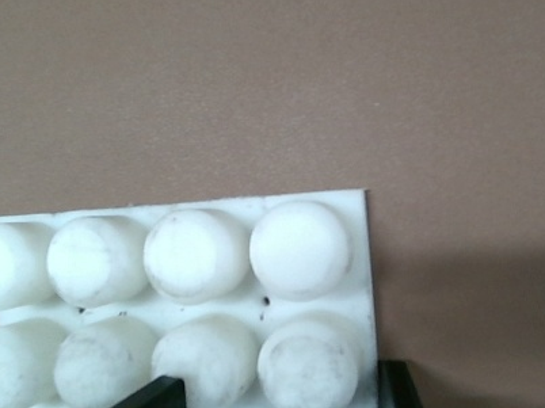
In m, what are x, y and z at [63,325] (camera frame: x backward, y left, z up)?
(-0.170, 0.065, -0.038)

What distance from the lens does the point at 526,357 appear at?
14.0cm

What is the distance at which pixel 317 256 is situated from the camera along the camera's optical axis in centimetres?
13.3

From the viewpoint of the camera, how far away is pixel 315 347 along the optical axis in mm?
133

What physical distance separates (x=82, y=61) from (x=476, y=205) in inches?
5.46

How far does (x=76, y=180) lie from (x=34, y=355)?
5.8 centimetres

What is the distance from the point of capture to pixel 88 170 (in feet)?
0.601

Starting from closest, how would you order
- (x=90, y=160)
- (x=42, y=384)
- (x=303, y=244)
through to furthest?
(x=303, y=244) → (x=42, y=384) → (x=90, y=160)

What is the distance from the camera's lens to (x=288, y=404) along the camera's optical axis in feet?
0.438

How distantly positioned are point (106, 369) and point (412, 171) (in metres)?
0.102

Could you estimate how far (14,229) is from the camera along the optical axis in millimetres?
163

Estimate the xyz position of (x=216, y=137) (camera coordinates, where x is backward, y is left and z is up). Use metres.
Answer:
(-0.169, 0.018, 0.021)

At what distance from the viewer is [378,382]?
0.148m

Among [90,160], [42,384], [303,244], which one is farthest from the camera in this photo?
[90,160]

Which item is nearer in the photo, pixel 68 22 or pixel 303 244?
pixel 303 244

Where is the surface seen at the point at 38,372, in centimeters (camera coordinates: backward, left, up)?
(-16.0, 6.8, -4.9)

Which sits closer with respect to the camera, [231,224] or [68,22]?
[231,224]

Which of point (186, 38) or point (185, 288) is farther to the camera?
point (186, 38)

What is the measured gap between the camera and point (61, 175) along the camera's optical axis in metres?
0.186

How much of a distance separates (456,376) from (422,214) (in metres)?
0.047

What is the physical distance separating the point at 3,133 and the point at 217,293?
0.348ft

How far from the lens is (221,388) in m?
0.141
